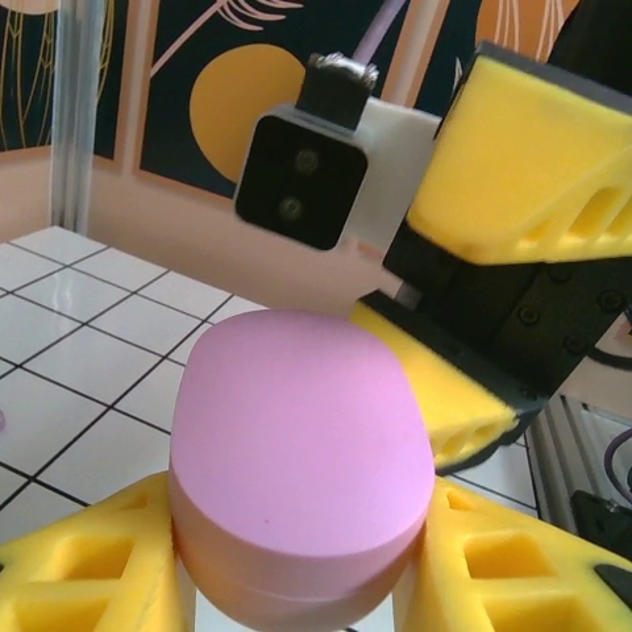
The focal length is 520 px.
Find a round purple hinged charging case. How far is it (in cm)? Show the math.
Pixel: (303, 460)
Edge pixels: (170, 471), (433, 471)
Size in pixels = 433 - 170 = 263 px
True size ≈ 3.7 cm
Depth = focal length · true size / size in pixels = 520 · 3.7 / 263 = 7.3 cm
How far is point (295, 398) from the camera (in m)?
0.081
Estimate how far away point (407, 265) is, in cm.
17.4
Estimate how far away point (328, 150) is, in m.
0.171
